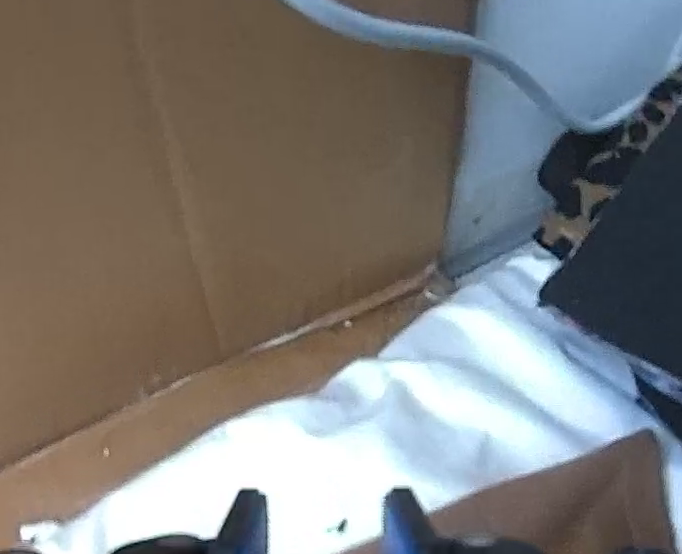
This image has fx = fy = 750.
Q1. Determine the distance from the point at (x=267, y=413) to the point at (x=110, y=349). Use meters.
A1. Straight line: 0.06 m.

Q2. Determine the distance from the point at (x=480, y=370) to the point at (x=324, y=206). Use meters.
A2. Straight line: 0.08 m.

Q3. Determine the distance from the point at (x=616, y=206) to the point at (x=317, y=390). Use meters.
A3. Straight line: 0.13 m.

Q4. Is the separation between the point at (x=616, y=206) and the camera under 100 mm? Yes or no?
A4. no

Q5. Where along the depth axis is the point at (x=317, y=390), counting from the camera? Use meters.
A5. Somewhere near 0.27 m.

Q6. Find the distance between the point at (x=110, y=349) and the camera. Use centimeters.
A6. 27 cm, roughly.

